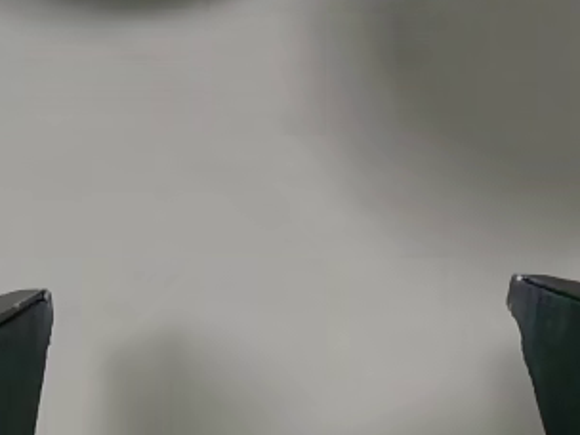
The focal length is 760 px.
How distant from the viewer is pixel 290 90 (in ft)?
0.498

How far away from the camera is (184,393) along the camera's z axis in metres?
0.136

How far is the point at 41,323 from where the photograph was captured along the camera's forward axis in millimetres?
94

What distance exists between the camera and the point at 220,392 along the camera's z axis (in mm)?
138

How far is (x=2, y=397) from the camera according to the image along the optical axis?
77 millimetres

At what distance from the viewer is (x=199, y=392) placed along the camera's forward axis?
0.137 meters
